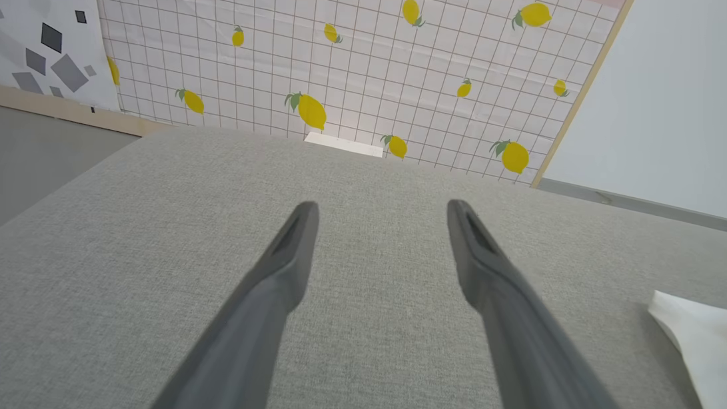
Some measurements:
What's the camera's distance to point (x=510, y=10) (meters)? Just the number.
0.710
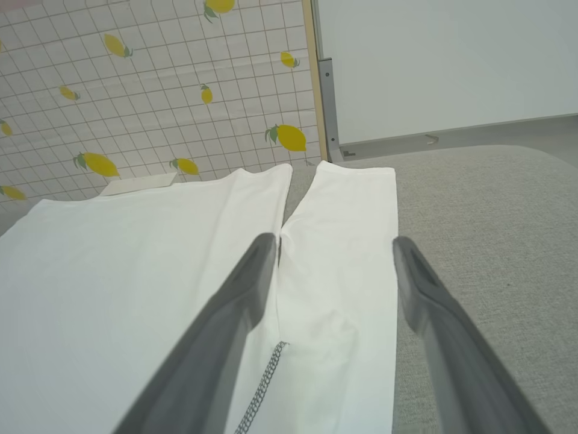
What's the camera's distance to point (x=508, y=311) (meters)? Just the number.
0.196
